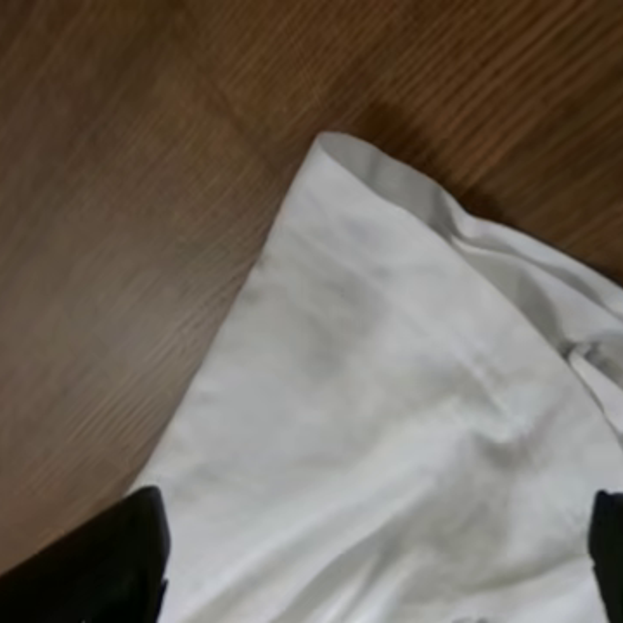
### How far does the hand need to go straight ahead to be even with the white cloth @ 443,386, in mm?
89

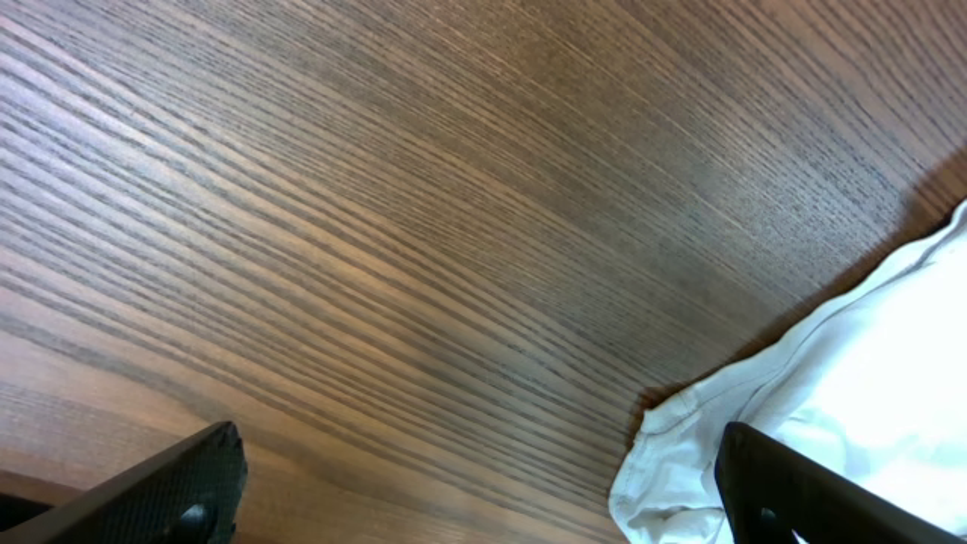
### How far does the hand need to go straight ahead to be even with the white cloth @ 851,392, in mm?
112

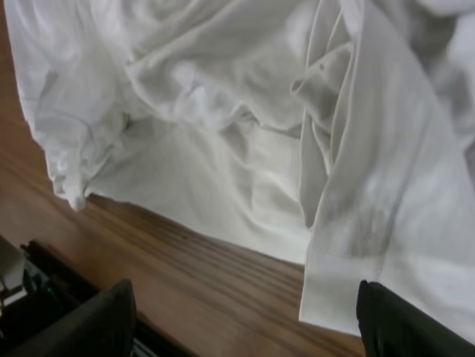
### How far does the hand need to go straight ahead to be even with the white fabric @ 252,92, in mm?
66

